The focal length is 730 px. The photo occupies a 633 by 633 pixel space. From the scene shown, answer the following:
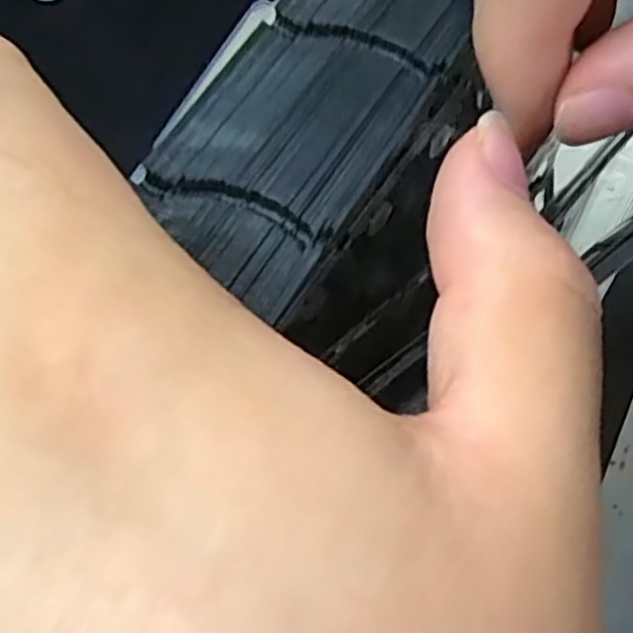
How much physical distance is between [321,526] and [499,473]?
0.068 feet

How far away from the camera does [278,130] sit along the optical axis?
4.72 inches

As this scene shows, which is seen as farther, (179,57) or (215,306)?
(179,57)

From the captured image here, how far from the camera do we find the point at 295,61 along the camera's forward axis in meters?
0.124

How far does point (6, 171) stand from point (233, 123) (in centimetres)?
4.1

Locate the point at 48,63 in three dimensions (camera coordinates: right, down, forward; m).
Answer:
(-0.130, -0.126, 0.393)

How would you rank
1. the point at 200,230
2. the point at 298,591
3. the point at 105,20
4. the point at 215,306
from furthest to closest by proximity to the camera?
1. the point at 105,20
2. the point at 200,230
3. the point at 215,306
4. the point at 298,591

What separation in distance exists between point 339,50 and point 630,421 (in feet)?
0.537

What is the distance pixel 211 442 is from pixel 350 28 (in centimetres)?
8.4

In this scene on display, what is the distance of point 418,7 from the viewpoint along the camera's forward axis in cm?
12.2

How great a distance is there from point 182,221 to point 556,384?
2.50 inches

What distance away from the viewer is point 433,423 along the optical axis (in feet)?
0.272

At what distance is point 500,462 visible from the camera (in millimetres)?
76

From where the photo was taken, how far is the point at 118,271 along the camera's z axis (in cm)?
8.2

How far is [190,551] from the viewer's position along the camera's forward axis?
64 millimetres

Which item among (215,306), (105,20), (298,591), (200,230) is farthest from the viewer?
(105,20)

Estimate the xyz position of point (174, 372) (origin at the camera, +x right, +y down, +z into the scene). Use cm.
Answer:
(-1.3, 0.6, 7.5)

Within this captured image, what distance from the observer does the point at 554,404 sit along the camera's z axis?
0.079 m

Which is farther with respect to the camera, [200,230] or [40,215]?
[200,230]

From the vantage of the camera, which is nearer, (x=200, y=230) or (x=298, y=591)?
(x=298, y=591)

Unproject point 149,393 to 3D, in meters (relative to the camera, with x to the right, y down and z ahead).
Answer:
(-0.015, 0.007, 0.073)

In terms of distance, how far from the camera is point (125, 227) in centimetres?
8.8
